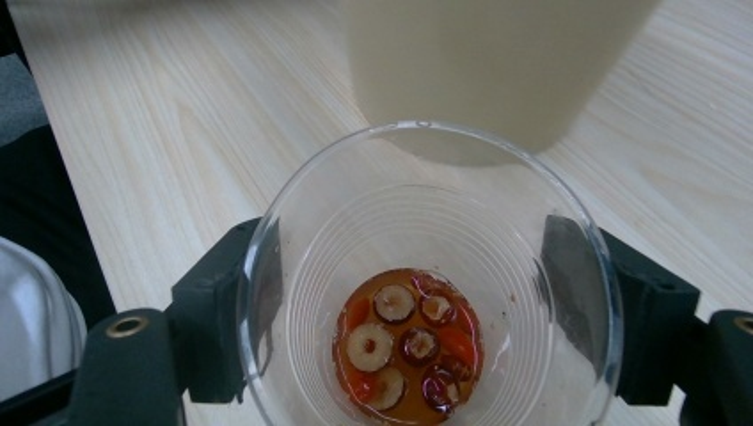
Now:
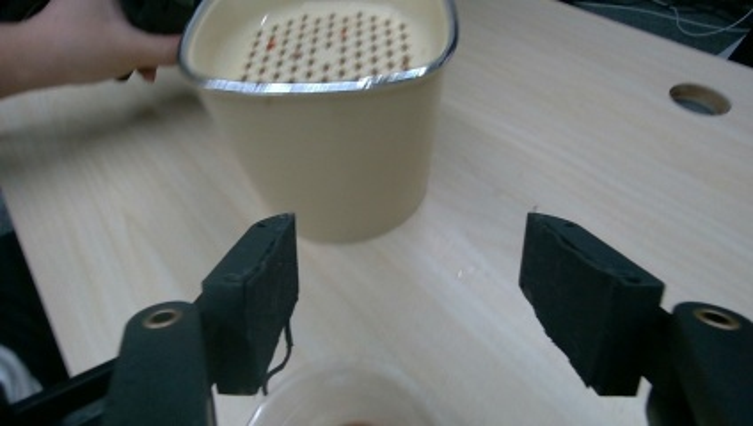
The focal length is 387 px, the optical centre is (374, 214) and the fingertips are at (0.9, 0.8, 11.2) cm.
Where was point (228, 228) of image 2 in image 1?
[310, 130]
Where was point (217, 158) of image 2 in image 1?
[294, 46]
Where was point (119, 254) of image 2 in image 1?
[172, 152]
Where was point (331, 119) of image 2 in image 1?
out of view
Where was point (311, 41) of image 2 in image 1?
out of view
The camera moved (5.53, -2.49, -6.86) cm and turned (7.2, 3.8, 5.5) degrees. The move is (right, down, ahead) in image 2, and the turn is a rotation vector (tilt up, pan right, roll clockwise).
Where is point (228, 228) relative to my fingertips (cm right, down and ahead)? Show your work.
Same point in image 1: (310, 130)
Lens distortion: small
Corrected for the turn = (310, 130) rotated by (-7.2, -3.8, -5.5) degrees = (279, 187)
Shift in x = 279 − 228 = 51 px
Pixels from centre = 279 − 374 = -95 px
Depth = (focal length × move right − pixels from centre × move ahead) / shift = (387 × 5.53 − (-95) × (-6.86)) / 51 = (2140.11 − 651.7) / 51 = 1488.41 / 51 = 29.2 cm
Right of the camera = (x − centre x) × depth / focal length = (228 − 374) × 29.2 / 387 = -11.0 cm
Down from the camera = (y − centre y) × depth / focal length = (228 − 214) × 29.2 / 387 = 1.1 cm
Offset = (right, down, depth) − fingertips = (-11.0, 1.1, 29.2) − (0.9, 0.8, 11.2) = (-11.9, 0.3, 18.0) cm
Between the fingers? no
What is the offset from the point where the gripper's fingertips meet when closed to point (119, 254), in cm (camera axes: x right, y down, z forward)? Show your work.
Same point in image 1: (172, 152)
Lens distortion: small
Corrected for the turn = (172, 152) rotated by (-7.2, -3.8, -5.5) degrees = (137, 221)
Shift in y = 221 − 254 = -33 px
Pixels from centre = 221 − 214 = 7 px
Depth = (focal length × move down − pixels from centre × move ahead) / shift = (387 × (-2.49) − 7 × (-6.86)) / (-33) = (-963.63 − (-48.02)) / (-33) = -915.61 / (-33) = 27.7 cm
Right of the camera ≈ -18.4 cm
Down from the camera ≈ 3.0 cm
Offset = (right, down, depth) − fingertips = (-18.4, 3.0, 27.7) − (0.9, 0.8, 11.2) = (-19.3, 2.2, 16.5) cm
Between the fingers? no
